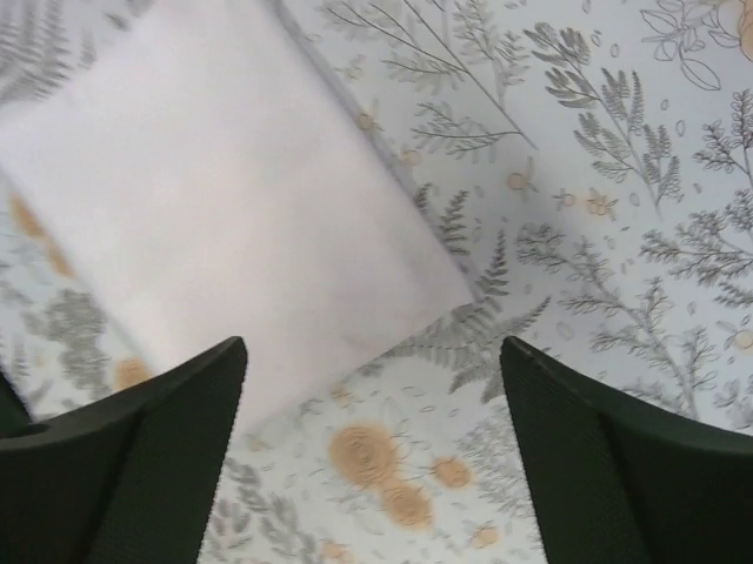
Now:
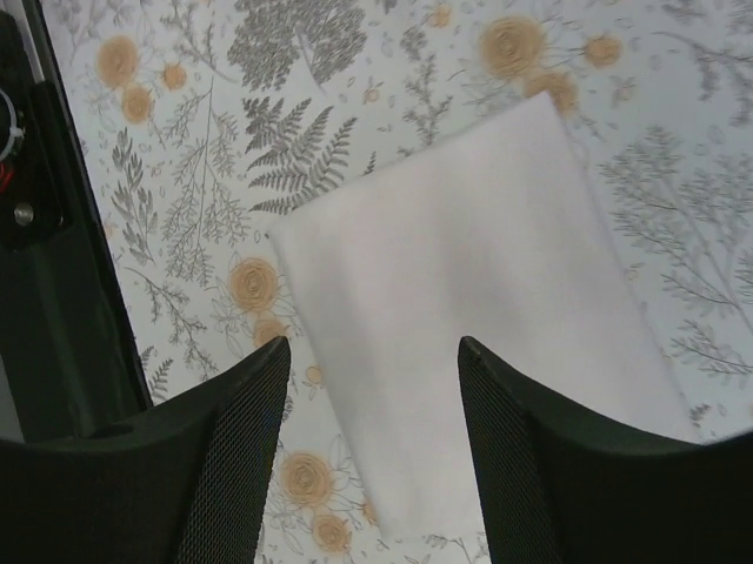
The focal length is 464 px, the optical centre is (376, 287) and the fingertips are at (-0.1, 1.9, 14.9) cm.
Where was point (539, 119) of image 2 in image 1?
out of view
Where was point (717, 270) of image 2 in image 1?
[435, 37]
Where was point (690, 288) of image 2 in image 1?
[414, 66]
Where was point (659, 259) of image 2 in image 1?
[377, 44]
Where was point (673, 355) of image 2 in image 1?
[418, 147]
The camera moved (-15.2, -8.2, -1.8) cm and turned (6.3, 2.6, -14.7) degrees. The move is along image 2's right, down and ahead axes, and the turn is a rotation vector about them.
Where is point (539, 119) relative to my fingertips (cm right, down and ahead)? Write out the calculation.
Match in image 1: out of view, so can't triangulate
Depth ≈ 28.9 cm
Right of the camera = (x − centre x) × depth / focal length = (539 − 376) × 28.9 / 464 = 10.2 cm
Down from the camera = (y − centre y) × depth / focal length = (119 − 287) × 28.9 / 464 = -10.5 cm
From the fingertips = (right, down, depth) − fingertips = (10.2, -10.5, 28.9) − (-0.1, 1.9, 14.9) = (10.3, -12.4, 14.0) cm
Between the fingers? no
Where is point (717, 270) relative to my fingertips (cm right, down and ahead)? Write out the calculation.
Match in image 1: (435, 37)
Lens distortion: small
Without the rotation = (435, 37) rotated by (-6.3, -2.6, 14.7) degrees = (463, 119)
Parallax in x = 463 − 717 = -254 px
Pixels from centre = 463 − 376 = 87 px
Depth = (focal length × move right − pixels from centre × move ahead) / parallax = (464 × (-15.2) − 87 × (-1.8)) / (-254) = (-7052.8 − (-156.6)) / (-254) = -6896.2 / (-254) = 27.2 cm
Right of the camera ≈ 20.3 cm
Down from the camera ≈ -1.0 cm
From the fingertips = (right, down, depth) − fingertips = (20.3, -1.0, 27.2) − (-0.1, 1.9, 14.9) = (20.4, -2.9, 12.3) cm
Between the fingers? no
